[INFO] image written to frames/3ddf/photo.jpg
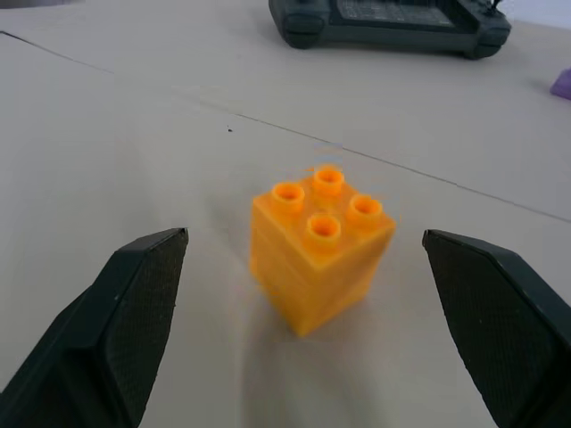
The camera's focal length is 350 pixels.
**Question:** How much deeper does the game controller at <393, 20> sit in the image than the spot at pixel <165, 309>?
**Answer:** 23.2 centimetres

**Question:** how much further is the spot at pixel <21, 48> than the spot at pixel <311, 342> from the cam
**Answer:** 15.0 centimetres

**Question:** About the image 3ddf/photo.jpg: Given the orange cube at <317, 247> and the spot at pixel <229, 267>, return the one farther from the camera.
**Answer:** the spot at pixel <229, 267>

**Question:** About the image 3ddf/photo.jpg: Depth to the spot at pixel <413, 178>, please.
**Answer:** 18.3 centimetres

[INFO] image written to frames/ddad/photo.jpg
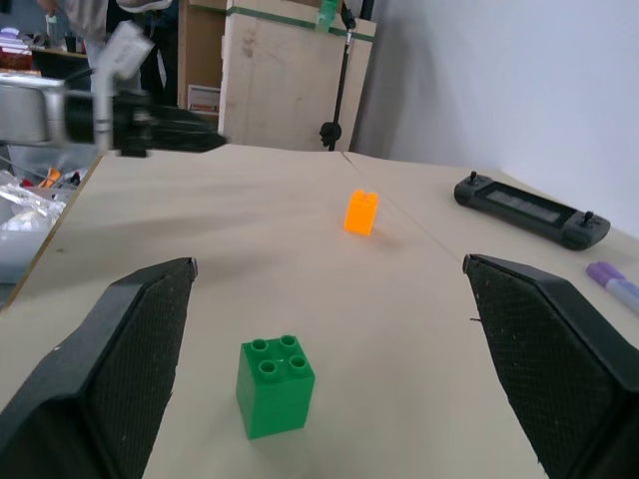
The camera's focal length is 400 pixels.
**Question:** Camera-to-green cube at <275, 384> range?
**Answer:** 19.4 centimetres

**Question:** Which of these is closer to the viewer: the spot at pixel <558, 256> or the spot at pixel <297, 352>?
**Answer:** the spot at pixel <297, 352>

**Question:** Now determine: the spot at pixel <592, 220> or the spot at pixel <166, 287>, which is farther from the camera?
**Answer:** the spot at pixel <592, 220>

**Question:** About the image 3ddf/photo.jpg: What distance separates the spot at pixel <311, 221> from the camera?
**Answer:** 10.0 centimetres

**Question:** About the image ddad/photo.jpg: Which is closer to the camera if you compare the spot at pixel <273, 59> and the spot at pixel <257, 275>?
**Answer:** the spot at pixel <257, 275>

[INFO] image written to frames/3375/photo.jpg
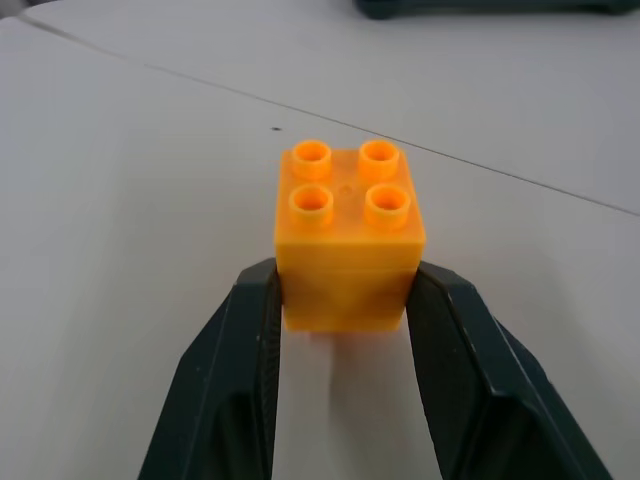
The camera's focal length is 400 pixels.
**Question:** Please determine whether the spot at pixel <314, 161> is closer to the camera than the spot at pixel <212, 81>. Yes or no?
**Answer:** yes

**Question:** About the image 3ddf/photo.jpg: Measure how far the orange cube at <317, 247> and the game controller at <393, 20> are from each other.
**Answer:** 29.7 centimetres

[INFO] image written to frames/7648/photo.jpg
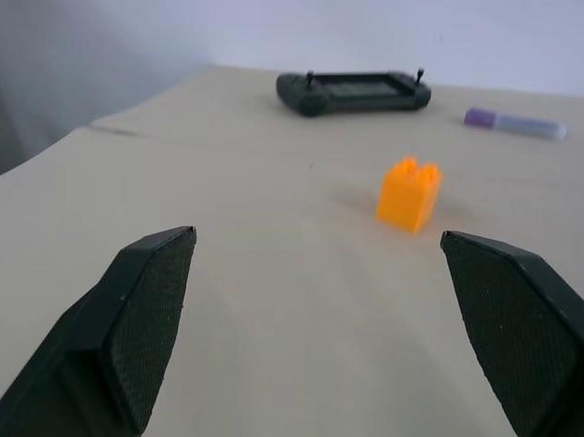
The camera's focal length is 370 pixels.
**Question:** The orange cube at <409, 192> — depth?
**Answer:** 24.7 centimetres

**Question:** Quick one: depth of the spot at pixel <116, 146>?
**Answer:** 35.1 centimetres

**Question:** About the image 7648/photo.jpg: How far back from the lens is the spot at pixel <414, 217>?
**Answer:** 24.8 centimetres

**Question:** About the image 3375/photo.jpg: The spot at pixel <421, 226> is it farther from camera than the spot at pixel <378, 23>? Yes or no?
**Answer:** no

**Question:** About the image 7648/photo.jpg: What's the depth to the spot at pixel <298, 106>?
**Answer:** 46.1 centimetres

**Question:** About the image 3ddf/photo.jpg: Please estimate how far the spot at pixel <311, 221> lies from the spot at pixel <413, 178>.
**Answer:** 10.4 centimetres

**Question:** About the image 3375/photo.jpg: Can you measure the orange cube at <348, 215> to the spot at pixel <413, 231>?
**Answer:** 1.4 centimetres

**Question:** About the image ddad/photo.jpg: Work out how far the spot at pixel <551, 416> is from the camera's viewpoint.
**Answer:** 6.9 centimetres

